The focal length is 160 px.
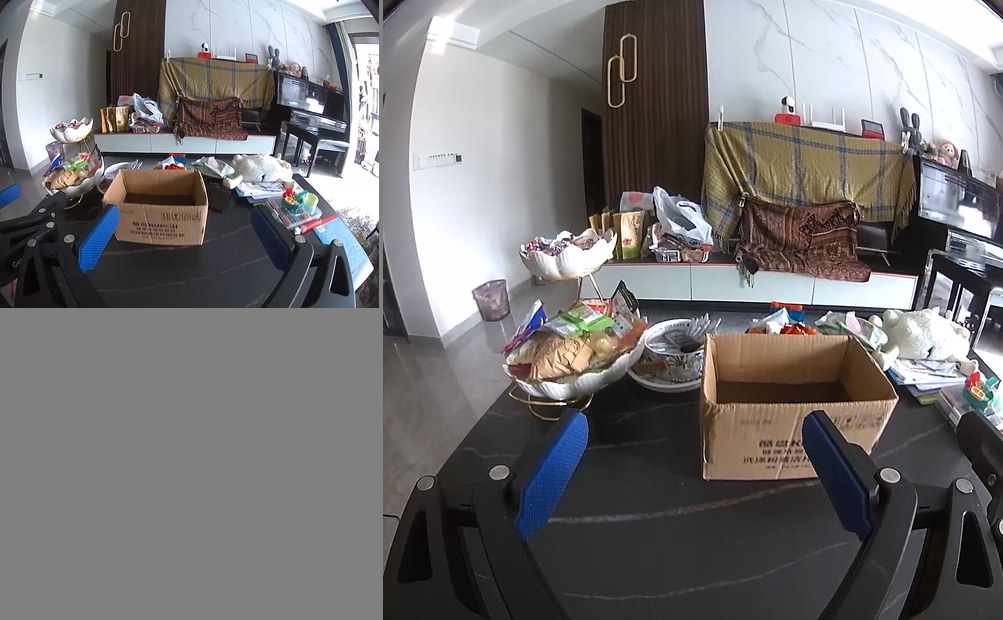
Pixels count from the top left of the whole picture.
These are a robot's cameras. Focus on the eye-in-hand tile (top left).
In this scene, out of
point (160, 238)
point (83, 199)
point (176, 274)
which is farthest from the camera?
point (83, 199)

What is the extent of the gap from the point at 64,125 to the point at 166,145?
1080 millimetres

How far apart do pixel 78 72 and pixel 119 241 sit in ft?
10.76

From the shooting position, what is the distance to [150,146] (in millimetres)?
1555

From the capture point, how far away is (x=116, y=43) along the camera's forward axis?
4.570ft

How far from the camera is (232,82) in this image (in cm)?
152.1

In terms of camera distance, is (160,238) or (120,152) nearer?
(160,238)

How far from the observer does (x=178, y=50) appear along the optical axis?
5.069ft

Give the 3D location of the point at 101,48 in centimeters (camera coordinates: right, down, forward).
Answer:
(-211.5, -260.4, 275.0)

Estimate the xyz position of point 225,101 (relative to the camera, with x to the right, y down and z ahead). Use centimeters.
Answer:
(38.8, -56.3, 159.0)

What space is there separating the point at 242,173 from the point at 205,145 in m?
0.97

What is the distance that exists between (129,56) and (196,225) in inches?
76.95

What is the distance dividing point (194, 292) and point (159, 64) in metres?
1.94

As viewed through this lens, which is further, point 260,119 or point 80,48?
point 80,48

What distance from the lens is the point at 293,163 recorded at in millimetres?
1776

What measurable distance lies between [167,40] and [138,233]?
1936 millimetres

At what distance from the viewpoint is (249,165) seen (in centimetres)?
58.2

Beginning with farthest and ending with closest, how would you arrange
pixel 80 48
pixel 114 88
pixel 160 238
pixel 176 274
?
pixel 80 48 > pixel 114 88 > pixel 160 238 > pixel 176 274

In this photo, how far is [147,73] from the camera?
1634 mm

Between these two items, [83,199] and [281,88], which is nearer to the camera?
[83,199]

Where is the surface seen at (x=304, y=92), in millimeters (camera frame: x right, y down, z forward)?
(1427, -777, 1456)

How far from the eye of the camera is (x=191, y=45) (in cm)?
152.2

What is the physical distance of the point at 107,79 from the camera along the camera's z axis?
3.32m
